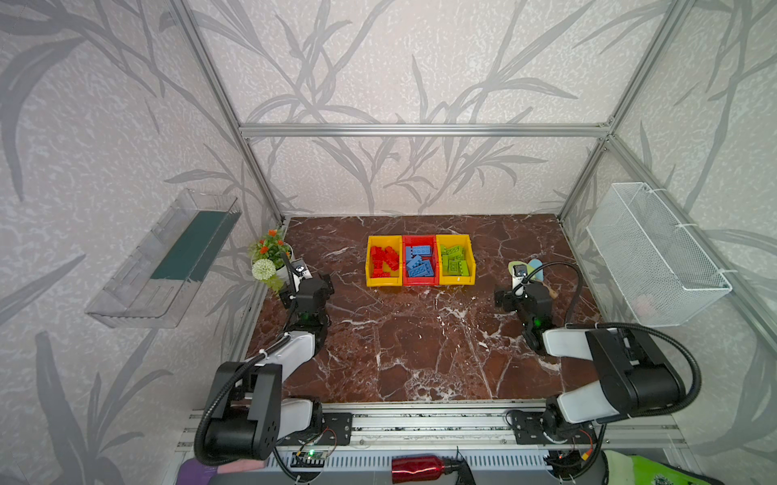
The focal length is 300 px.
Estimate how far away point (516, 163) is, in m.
1.09
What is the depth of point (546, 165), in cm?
109.4
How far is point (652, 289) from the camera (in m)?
0.79
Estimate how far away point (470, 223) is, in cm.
121.8
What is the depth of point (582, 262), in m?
1.14
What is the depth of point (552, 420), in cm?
66.2
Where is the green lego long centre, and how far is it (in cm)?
(451, 266), 104.4 cm
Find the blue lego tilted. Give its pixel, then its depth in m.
(418, 267), 1.036 m
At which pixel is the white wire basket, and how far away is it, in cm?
(670, 279), 62.6 cm
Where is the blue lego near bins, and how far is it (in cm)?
(416, 250), 107.9 cm
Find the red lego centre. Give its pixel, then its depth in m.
(379, 256), 1.040 m
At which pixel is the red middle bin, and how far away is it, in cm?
(409, 241), 111.2 cm
